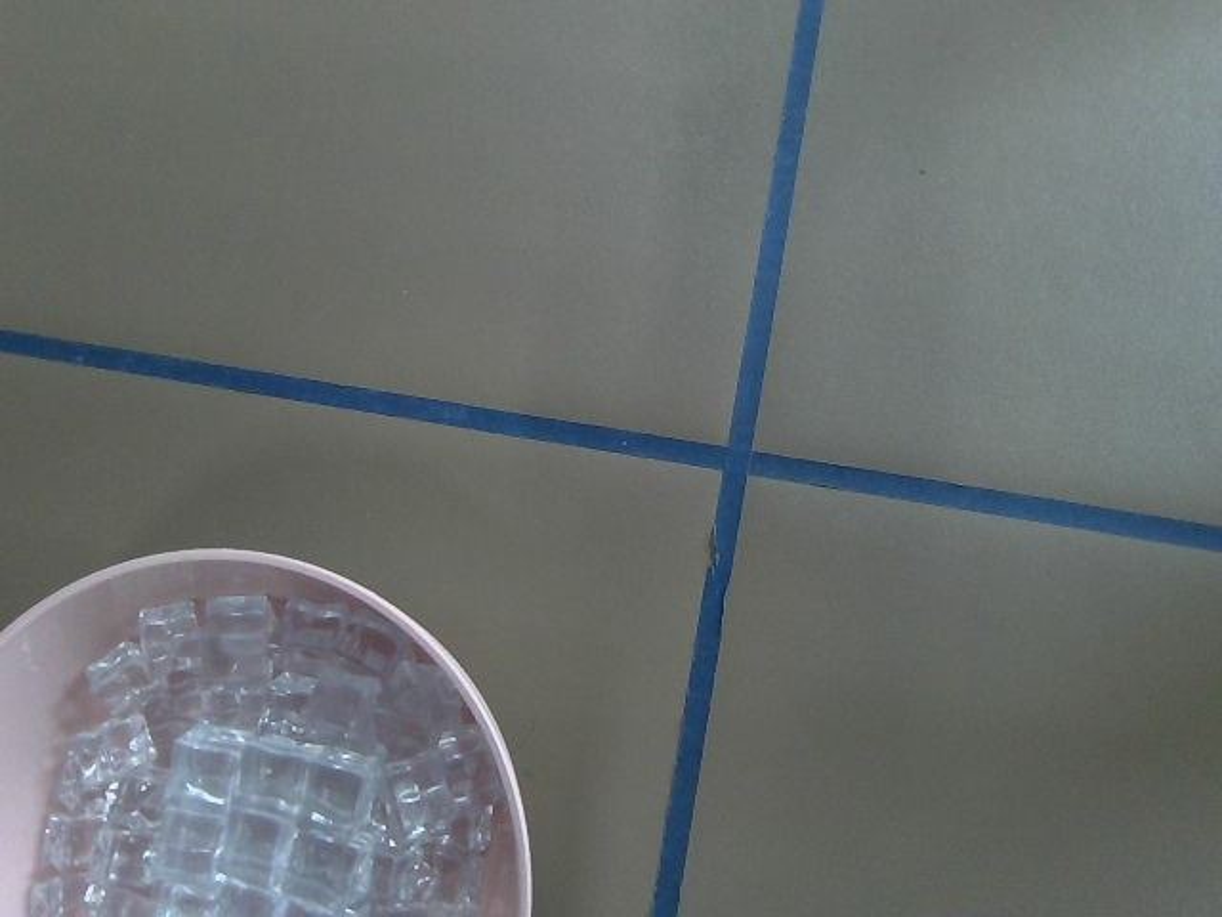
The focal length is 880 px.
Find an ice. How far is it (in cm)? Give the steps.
Position in the image: (121, 679)
Edges: (105, 655), (139, 704)
Apparent size = √((139 - 105)² + (704 - 655)²) = 60 px
Actual size ≈ 2.1 cm
Distance = focal length · actual size / apparent size = 880 · 2.1 / 60 = 30.8 cm
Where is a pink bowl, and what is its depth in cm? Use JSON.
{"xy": [73, 625], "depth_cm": 29.5}
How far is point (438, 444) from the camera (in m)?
0.375
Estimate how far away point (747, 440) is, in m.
0.368
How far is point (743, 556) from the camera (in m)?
0.363
